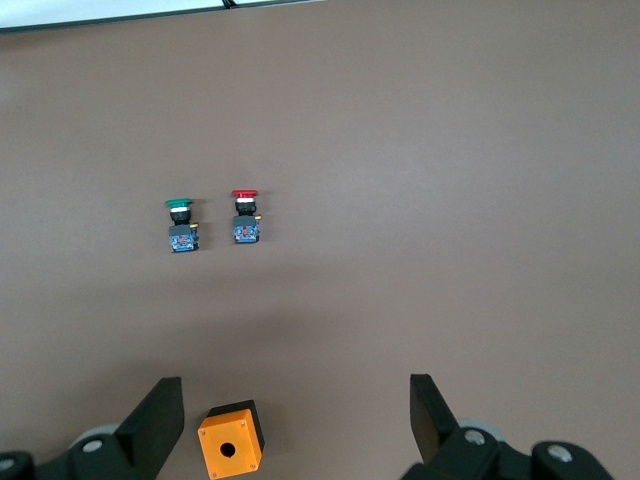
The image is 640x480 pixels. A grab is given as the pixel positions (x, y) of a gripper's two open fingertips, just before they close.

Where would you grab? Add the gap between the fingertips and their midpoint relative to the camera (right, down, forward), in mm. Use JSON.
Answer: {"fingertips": [[166, 222], [207, 217]], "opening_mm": 64, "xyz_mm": [-207, -33, 590]}

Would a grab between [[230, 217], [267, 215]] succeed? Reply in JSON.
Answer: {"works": true}

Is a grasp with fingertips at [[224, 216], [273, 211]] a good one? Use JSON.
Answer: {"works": true}

